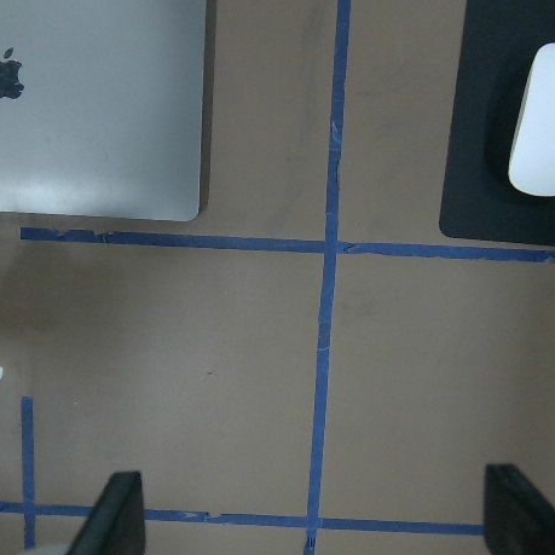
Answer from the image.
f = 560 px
what sideways move puts the gripper in line with the silver-grey notebook at (x=30, y=99)?
=> For the silver-grey notebook at (x=30, y=99): 19.5 cm left.
How far into the scene is the silver-grey notebook at (x=30, y=99), counting from the camera?
=> The silver-grey notebook at (x=30, y=99) sits about 43.1 cm away.
